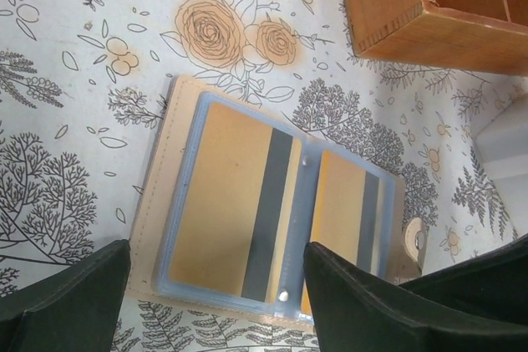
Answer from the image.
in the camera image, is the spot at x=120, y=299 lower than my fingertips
yes
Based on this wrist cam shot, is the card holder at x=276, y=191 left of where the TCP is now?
no
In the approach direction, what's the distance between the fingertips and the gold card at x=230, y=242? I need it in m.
0.012 m
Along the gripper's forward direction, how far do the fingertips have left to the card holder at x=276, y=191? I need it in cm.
4.0 cm
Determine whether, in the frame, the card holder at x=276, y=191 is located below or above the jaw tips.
above
